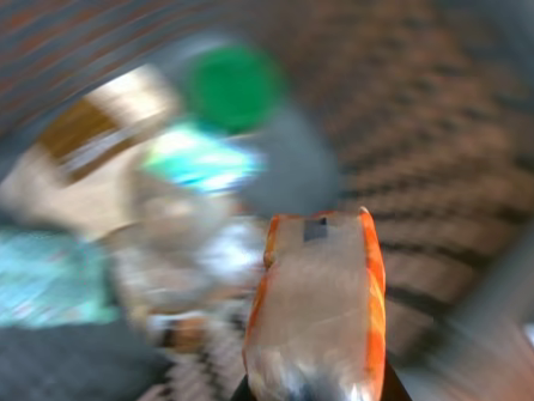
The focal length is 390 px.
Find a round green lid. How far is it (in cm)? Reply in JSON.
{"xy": [235, 85], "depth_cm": 30.9}
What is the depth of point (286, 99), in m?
0.40
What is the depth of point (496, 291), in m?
0.17
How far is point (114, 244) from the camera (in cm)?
29.3
